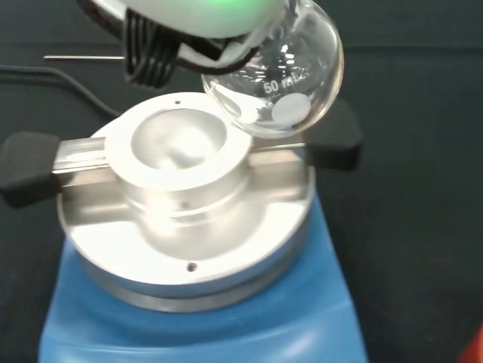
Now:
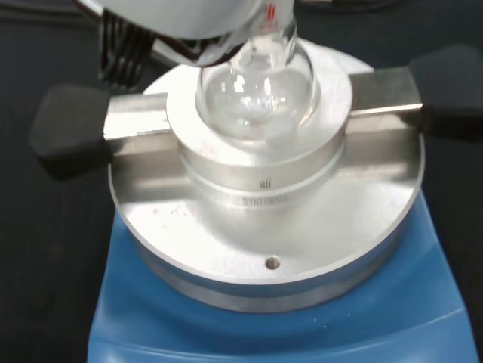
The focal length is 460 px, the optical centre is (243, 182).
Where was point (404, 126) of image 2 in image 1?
[293, 159]
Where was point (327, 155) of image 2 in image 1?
[236, 181]
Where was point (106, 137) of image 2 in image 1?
[54, 172]
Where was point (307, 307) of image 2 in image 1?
[225, 306]
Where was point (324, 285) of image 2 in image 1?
[236, 285]
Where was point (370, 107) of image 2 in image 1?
[267, 146]
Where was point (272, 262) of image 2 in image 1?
[192, 266]
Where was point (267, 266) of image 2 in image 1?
[188, 270]
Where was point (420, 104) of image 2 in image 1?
[304, 143]
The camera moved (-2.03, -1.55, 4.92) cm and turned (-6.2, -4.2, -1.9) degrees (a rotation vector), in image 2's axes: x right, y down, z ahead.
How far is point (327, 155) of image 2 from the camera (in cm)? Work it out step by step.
Same point in image 1: (236, 181)
Lens distortion: small
With the camera's turn undone = (236, 181) rotated by (6.2, 4.2, 1.9) degrees = (271, 131)
Parallax in x = 271 − 327 = -56 px
Pixels from centre = 271 − 243 = 28 px
Depth = (focal length × move right − pixels from centre × move ahead) / parallax = (460 × (-2.03) − 28 × 4.92) / (-56) = (-933.8 − 137.76) / (-56) = -1071.56 / (-56) = 19.1 cm
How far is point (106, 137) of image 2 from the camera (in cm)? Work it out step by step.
Same point in image 1: (54, 172)
Lens distortion: small
With the camera's turn undone = (54, 172) rotated by (6.2, 4.2, 1.9) degrees = (92, 117)
Parallax in y = 117 − 137 = -20 px
Pixels from centre = 117 − 182 = -65 px
Depth = (focal length × move down − pixels from centre × move ahead) / parallax = (460 × (-1.55) − (-65) × 4.92) / (-20) = (-713 − (-319.8)) / (-20) = -393.2 / (-20) = 19.7 cm
